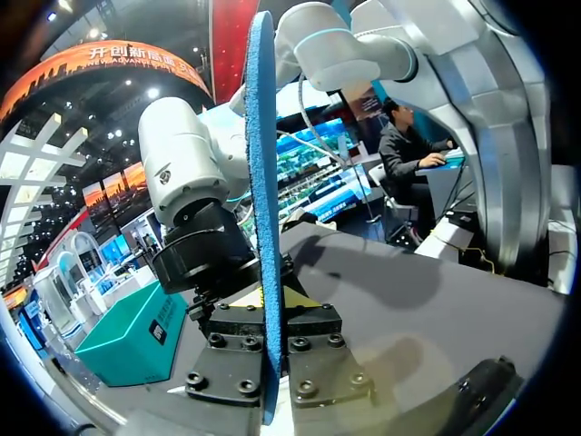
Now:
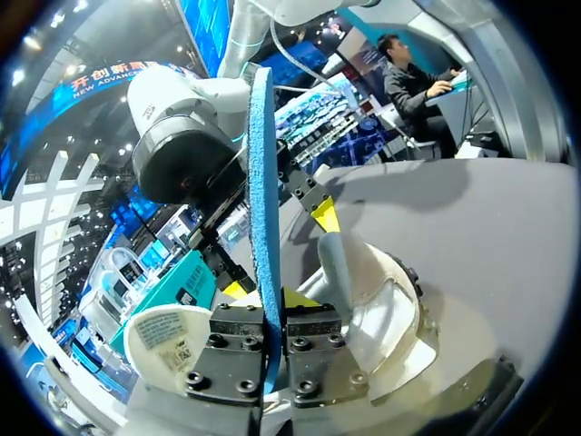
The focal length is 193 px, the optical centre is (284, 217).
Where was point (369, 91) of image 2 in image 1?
[360, 137]
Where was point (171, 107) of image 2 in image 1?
[188, 186]
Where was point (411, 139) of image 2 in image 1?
[391, 199]
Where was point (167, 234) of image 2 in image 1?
[132, 231]
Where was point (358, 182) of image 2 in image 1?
[337, 251]
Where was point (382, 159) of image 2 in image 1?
[358, 208]
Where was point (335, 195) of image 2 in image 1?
[313, 258]
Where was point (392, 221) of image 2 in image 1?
[364, 307]
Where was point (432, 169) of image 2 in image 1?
[409, 262]
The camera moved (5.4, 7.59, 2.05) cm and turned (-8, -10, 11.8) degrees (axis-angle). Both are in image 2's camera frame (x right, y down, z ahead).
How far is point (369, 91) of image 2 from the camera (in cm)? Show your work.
Same point in image 1: (360, 137)
Lens distortion: too large to triangulate
Depth by eye ≈ 366.6 cm
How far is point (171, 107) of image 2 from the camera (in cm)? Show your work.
Same point in image 1: (188, 186)
Lens distortion: too large to triangulate
Depth by eye ≈ 15.2 cm
